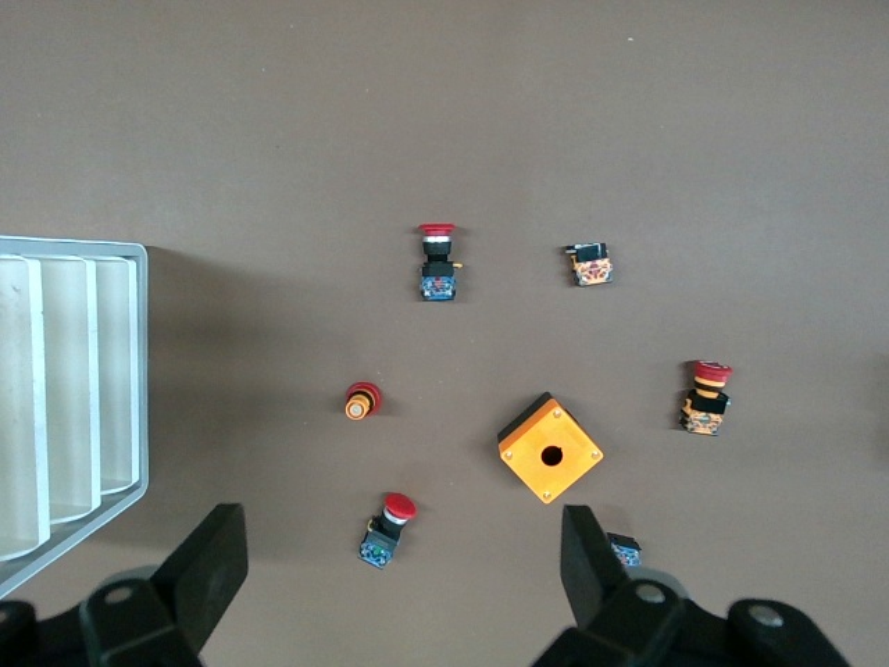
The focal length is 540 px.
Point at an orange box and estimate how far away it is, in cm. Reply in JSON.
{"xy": [547, 450], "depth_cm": 54.8}
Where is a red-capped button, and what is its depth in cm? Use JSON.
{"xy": [399, 506], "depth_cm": 59.1}
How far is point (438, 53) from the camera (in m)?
0.544
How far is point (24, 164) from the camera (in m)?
0.572
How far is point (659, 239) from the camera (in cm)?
56.5
